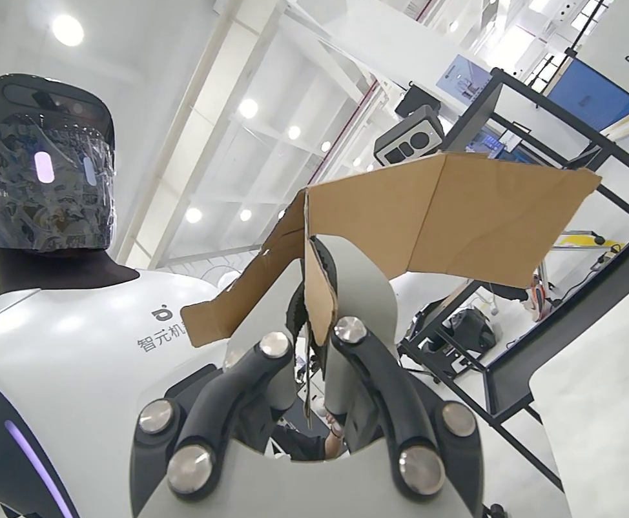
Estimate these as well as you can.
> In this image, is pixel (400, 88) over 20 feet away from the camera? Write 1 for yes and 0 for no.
0
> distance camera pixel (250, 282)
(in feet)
It's 0.5 feet away.
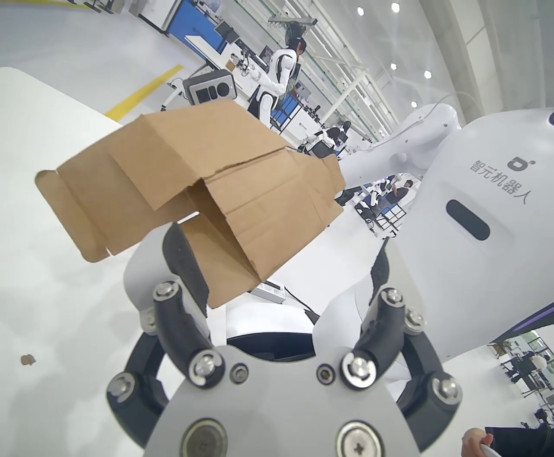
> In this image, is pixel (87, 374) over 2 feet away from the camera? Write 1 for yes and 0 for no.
0
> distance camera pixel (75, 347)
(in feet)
It's 0.7 feet away.
